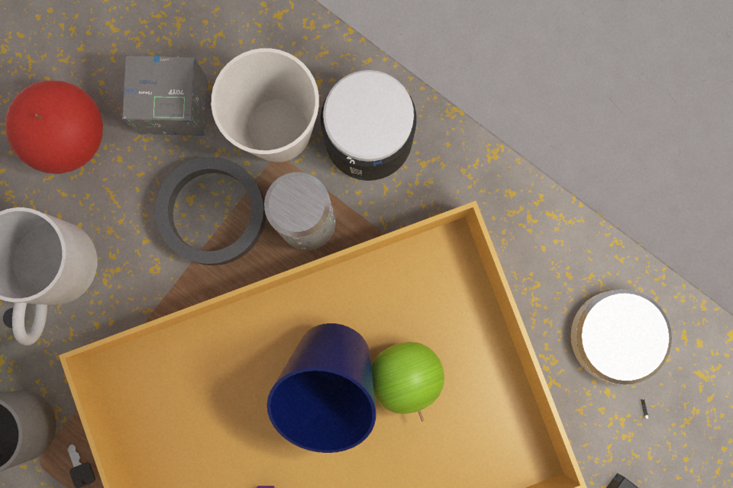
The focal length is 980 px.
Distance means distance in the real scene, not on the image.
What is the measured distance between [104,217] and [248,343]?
0.591 ft

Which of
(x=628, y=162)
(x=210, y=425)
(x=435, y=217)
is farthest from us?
(x=628, y=162)

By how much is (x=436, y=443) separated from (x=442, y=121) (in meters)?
0.300

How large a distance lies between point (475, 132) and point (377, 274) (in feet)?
0.537

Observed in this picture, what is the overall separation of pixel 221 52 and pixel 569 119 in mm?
785

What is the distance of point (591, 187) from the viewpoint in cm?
155.9

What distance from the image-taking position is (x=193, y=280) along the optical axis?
0.915 m

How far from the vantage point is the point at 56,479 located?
90.0 cm

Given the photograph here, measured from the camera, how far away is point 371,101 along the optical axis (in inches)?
32.45

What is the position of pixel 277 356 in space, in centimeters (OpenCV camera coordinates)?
(-8.2, 10.4, 90.6)

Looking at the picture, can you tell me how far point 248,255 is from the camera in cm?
91.7

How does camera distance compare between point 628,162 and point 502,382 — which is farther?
point 628,162

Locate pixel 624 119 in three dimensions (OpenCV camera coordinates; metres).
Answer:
(0.412, -0.199, 1.569)

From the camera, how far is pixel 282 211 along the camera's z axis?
786mm

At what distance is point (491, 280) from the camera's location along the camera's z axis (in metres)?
0.900

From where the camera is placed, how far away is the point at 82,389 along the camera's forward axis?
33.48 inches

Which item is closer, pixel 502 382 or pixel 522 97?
pixel 502 382

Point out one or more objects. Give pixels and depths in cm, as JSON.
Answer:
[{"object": "cup", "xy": [266, 104], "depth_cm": 92.6}, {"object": "mug", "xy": [40, 264], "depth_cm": 91.4}]
